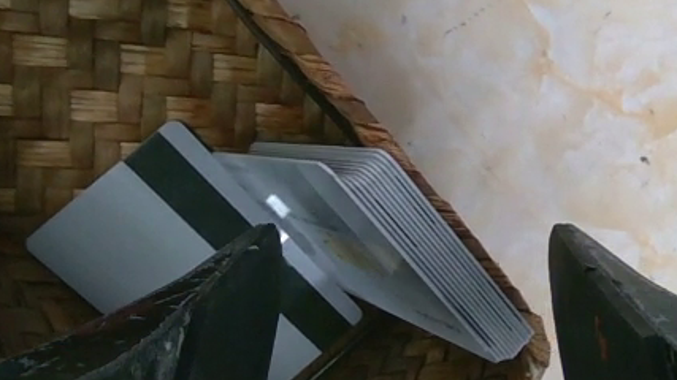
What's the distance to the basket at <19, 10> from the camera position? Answer: 6.9in or so.
how far is the basket at <19, 10> off the gripper centerline, left or right? Answer: 4.0in to the left, more or less.
